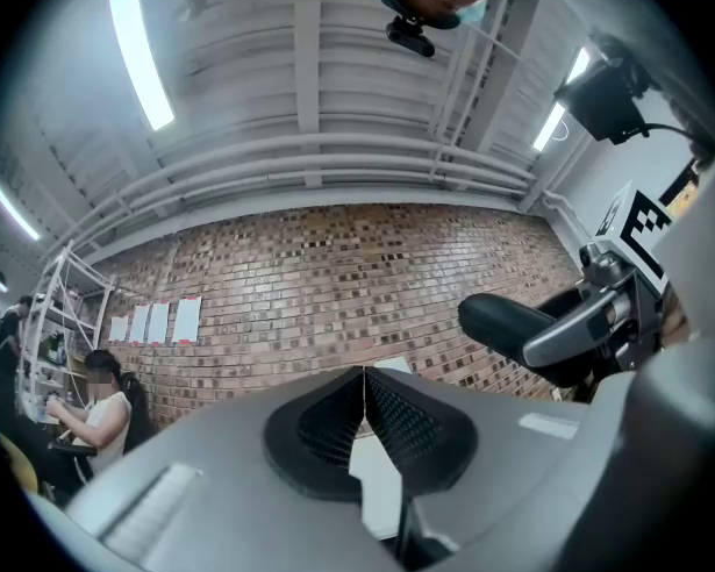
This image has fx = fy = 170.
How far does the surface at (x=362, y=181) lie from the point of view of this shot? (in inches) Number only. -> 65.2
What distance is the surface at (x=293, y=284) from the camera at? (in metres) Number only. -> 1.046
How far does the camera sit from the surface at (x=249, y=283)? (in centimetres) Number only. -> 102.4
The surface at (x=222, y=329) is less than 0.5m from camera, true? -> nope
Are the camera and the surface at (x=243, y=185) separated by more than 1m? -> yep
